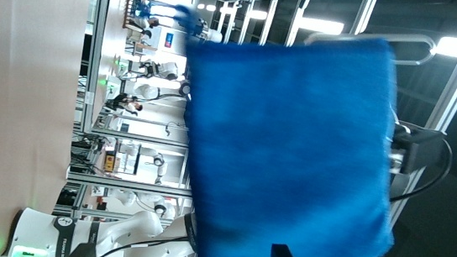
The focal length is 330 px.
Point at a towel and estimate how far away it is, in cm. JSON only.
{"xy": [290, 172], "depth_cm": 23.4}
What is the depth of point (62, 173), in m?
1.35
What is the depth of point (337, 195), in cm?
24.3
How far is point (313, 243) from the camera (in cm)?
24.2
